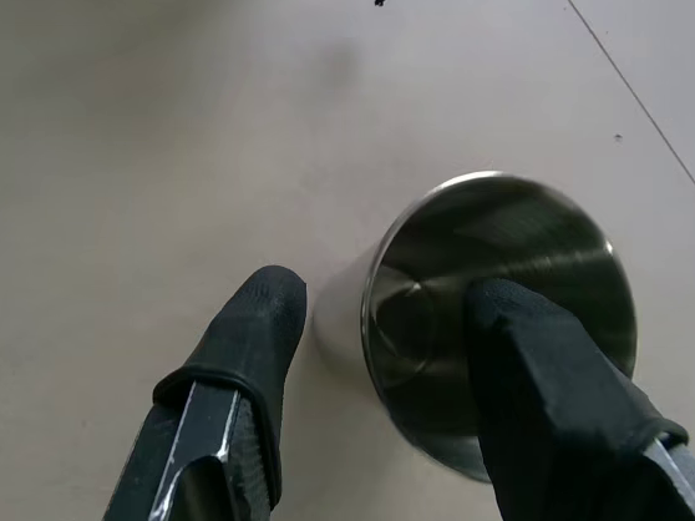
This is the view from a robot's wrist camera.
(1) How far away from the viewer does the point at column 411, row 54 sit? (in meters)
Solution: 0.193 m
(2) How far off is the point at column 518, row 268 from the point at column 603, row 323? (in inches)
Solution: 0.9 in
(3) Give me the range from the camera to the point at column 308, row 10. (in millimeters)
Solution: 182 mm
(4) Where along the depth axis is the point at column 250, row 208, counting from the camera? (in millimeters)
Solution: 166 mm
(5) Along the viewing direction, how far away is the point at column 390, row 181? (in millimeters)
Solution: 183 mm
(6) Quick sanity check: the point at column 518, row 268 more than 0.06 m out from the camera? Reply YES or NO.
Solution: YES
